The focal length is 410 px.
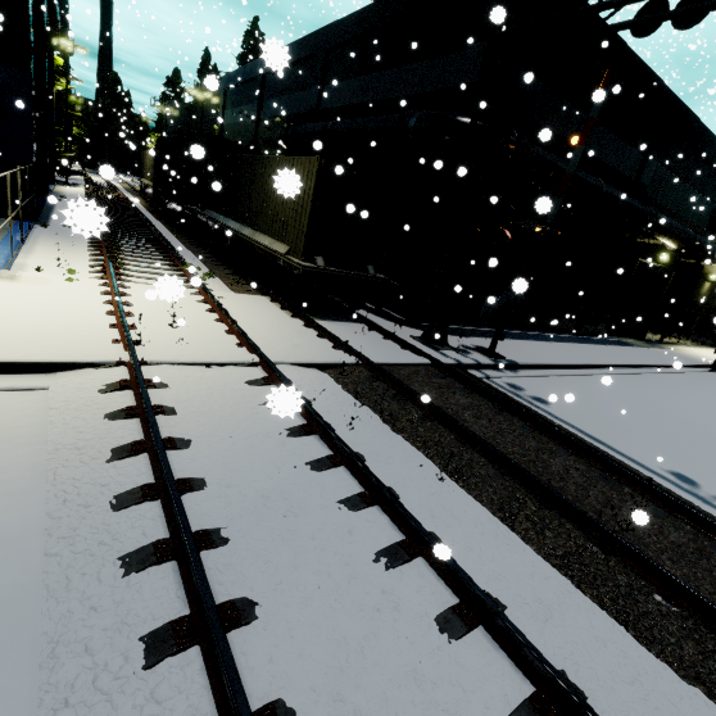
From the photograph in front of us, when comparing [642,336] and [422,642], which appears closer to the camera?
[422,642]

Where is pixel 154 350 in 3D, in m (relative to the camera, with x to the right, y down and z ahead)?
(-3.46, -0.11, 7.22)

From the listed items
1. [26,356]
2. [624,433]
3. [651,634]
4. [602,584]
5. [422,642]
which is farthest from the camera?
[624,433]

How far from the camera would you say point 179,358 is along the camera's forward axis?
7064 millimetres

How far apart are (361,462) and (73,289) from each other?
8186 millimetres

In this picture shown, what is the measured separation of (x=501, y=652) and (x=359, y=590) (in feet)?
4.06

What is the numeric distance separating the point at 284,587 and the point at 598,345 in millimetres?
19876

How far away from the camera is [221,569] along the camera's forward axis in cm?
347

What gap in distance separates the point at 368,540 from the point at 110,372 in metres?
4.64

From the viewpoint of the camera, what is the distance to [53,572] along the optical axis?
10.8 feet

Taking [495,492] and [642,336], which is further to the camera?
[642,336]

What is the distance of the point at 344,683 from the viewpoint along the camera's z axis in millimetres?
2811

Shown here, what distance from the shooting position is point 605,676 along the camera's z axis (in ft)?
10.5

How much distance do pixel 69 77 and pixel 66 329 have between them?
131 ft

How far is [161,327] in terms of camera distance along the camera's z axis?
8.35 meters

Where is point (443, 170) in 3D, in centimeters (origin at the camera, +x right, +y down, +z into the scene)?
(277, -603, 1319)

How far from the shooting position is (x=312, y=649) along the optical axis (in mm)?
2990

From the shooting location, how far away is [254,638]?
2.97 metres

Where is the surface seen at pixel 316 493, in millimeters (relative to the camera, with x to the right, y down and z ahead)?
(-465, 1546, 4677)

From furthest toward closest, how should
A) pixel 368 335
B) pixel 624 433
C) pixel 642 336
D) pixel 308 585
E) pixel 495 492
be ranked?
pixel 642 336 > pixel 368 335 > pixel 624 433 > pixel 495 492 > pixel 308 585

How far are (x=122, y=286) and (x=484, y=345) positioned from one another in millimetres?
10476

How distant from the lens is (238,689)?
8.10ft
